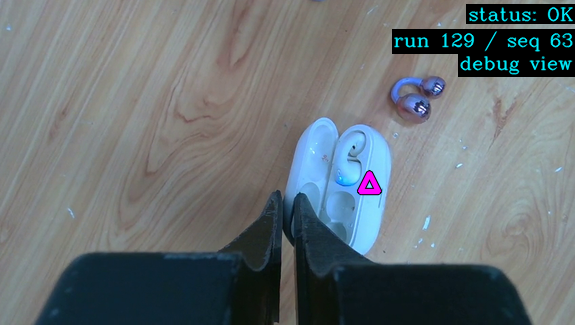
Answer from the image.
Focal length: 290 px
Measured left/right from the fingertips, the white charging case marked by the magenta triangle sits 38 millimetres to the right.
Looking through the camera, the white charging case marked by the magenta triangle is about 138 millimetres away.
